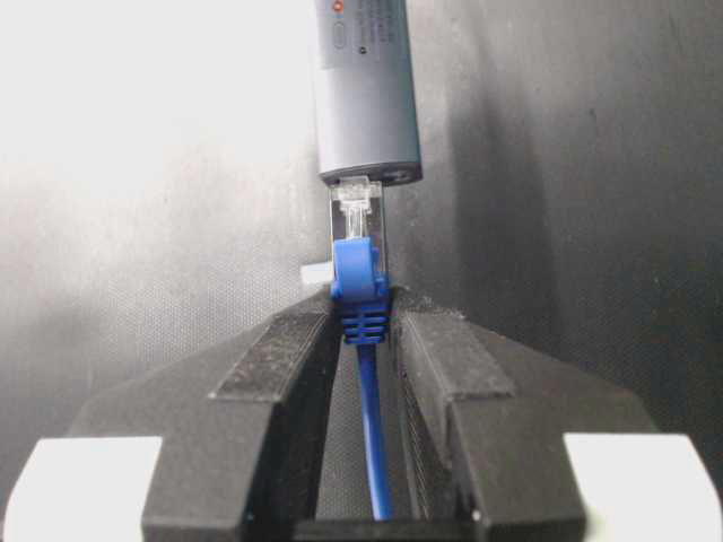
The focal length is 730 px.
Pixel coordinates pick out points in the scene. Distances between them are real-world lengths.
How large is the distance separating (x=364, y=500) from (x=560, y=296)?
3.20 inches

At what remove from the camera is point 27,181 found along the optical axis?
25.3 centimetres

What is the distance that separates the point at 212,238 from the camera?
0.775 ft

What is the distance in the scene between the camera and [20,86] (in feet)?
0.872

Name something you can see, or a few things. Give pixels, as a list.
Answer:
- hub (363,86)
- clear plug (355,211)
- LAN cable (368,452)

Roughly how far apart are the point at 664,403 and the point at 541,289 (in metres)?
0.046

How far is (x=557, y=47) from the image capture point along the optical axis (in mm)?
241

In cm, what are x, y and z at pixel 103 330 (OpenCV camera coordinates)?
(-8.0, 1.5, 23.1)

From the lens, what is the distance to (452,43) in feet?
0.810

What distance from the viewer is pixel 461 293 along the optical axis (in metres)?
0.219

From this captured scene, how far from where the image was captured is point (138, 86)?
0.258 meters

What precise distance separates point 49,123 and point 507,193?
0.528 ft

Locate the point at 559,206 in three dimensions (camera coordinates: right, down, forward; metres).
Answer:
(0.062, -0.023, 0.223)

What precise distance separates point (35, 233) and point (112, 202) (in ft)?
0.091

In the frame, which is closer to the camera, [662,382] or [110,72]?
[662,382]

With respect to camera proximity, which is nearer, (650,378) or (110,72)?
(650,378)

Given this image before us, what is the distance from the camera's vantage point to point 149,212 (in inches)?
9.54
